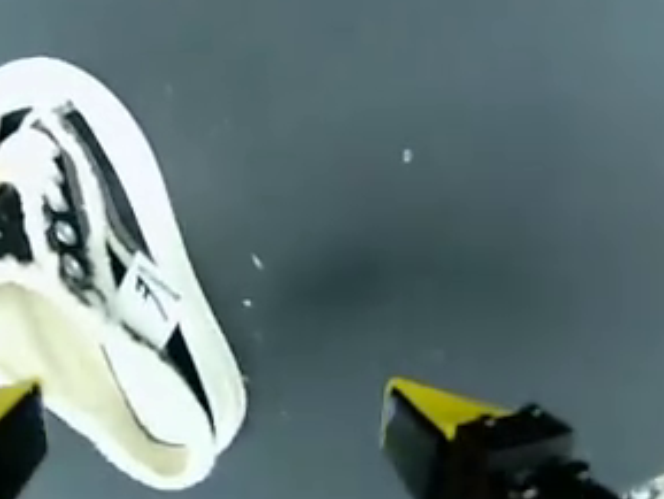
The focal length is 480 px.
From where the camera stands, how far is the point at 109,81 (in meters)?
0.260

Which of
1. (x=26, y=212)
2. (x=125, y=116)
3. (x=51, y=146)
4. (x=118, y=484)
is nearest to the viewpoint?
(x=26, y=212)

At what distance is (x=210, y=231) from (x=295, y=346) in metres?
0.079

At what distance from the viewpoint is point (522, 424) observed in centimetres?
7.9

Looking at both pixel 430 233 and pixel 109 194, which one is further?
pixel 430 233

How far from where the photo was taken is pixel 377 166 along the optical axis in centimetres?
24.9

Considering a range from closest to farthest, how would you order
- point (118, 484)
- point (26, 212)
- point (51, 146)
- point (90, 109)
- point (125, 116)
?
1. point (26, 212)
2. point (51, 146)
3. point (90, 109)
4. point (125, 116)
5. point (118, 484)

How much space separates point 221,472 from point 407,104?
23.6 cm

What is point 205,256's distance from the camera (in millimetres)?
261

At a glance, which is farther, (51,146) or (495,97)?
(495,97)

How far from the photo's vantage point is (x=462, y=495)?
0.075m

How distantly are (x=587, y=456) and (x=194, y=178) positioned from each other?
0.953 feet

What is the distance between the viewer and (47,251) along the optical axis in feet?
0.537

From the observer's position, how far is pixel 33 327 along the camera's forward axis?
20.8cm

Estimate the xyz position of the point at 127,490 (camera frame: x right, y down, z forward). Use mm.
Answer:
(-127, 168, 276)

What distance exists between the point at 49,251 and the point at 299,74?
159mm

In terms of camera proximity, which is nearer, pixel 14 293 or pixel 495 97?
pixel 14 293

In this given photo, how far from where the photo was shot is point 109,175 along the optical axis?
223mm

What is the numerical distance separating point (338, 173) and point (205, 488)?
20.6 centimetres

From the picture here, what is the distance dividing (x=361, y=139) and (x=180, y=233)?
0.371ft

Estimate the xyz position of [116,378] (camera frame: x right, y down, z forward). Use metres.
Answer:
(-0.119, 0.076, 0.247)

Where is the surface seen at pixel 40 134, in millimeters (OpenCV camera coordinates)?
(-143, -56, 202)

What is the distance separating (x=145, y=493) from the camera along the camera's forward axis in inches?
10.82
